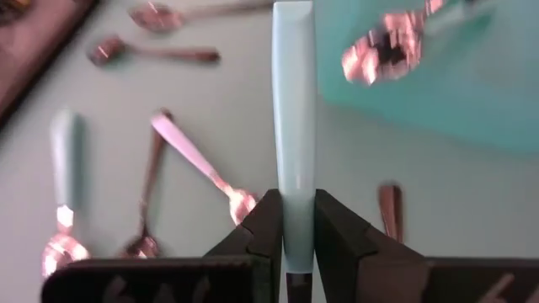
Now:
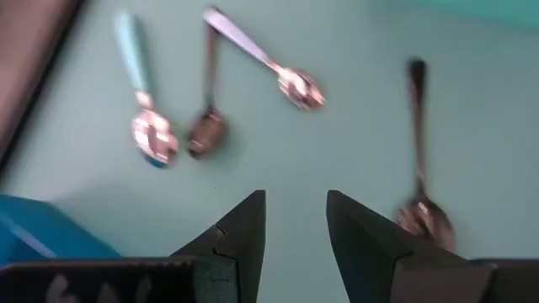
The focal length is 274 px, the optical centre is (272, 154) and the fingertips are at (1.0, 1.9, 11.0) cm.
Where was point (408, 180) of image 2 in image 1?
out of view
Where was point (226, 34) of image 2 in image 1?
[173, 146]
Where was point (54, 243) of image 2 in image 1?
out of view
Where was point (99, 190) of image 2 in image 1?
out of view
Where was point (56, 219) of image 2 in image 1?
out of view
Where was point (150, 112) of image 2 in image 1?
[70, 238]
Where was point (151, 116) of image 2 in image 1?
[70, 242]
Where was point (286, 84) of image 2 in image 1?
[238, 209]
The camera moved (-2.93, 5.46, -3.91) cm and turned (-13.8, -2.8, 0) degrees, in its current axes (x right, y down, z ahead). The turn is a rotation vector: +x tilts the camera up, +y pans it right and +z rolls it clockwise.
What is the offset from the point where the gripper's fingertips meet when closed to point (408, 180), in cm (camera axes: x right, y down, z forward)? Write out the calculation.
Same point in image 1: out of view, so can't triangulate
Depth by eye ≈ 21.3 cm
Right of the camera ≈ 10.7 cm
Down from the camera ≈ 2.1 cm
From the fingertips = (right, down, depth) − fingertips = (10.7, 2.1, 21.3) − (1.0, 1.9, 11.0) = (9.7, 0.2, 10.3) cm
Between the fingers? no
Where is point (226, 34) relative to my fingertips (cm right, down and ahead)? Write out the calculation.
Same point in image 1: (173, 146)
Lens distortion: small
With the camera's turn undone = (173, 146) rotated by (13.8, 2.8, 0) degrees = (185, 79)
Parallax in y = 79 − 34 = 45 px
Pixels from centre = 79 − 154 = -75 px
Depth = (focal length × move down − pixels from centre × move ahead) / parallax = (274 × 5.46 − (-75) × (-3.91)) / 45 = (1496.04 − 293.25) / 45 = 1202.79 / 45 = 26.7 cm
Right of the camera = (x − centre x) × depth / focal length = (226 − 272) × 26.7 / 274 = -4.5 cm
Down from the camera = (y − centre y) × depth / focal length = (34 − 154) × 26.7 / 274 = -11.7 cm
From the fingertips = (right, down, depth) − fingertips = (-4.5, -11.7, 26.7) − (1.0, 1.9, 11.0) = (-5.5, -13.6, 15.7) cm
Between the fingers? no
